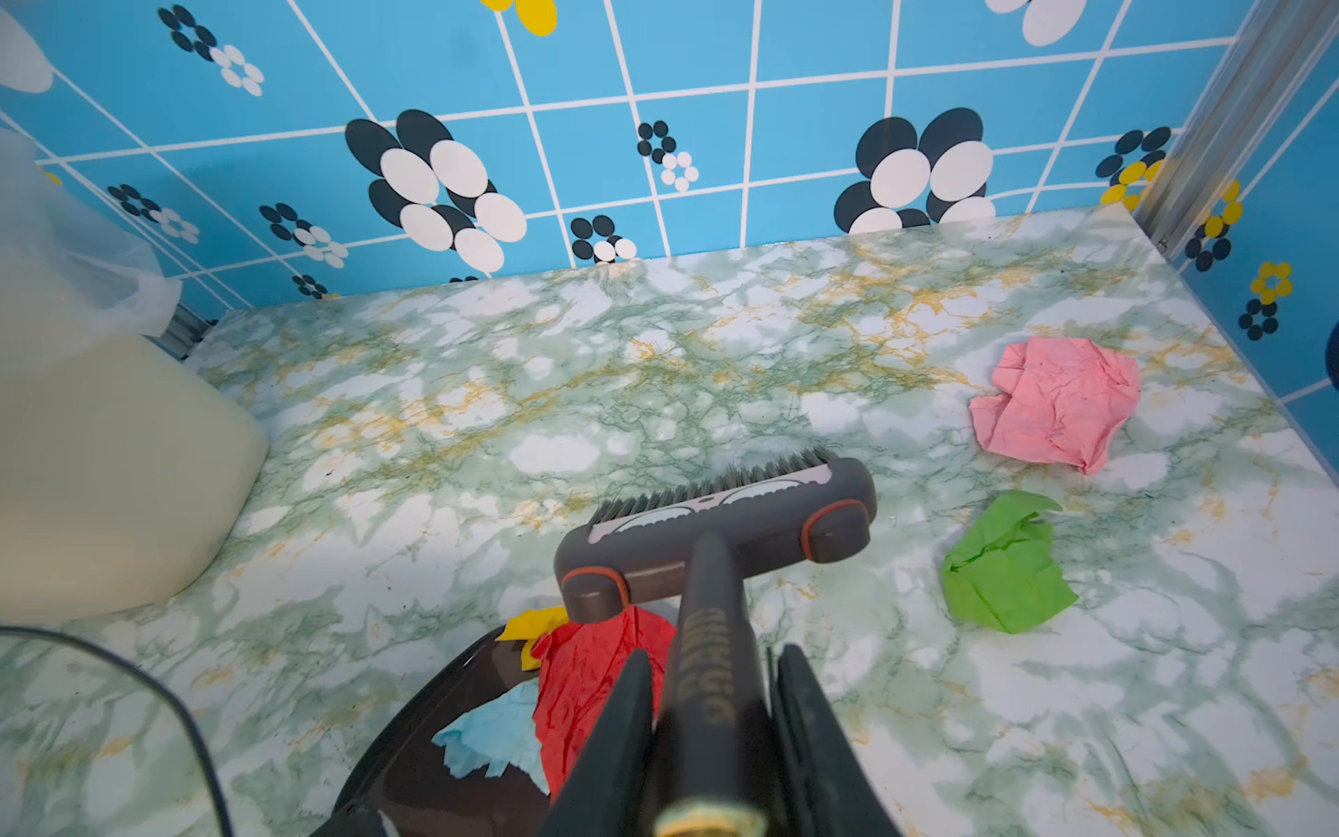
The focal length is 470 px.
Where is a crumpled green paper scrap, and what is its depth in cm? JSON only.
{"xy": [1005, 566], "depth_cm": 28.7}
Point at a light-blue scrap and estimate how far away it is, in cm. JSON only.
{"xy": [500, 732], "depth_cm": 7.0}
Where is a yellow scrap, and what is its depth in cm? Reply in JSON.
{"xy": [538, 628], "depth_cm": 32.0}
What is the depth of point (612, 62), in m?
0.404
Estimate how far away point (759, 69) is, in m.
0.403
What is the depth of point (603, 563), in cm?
15.6
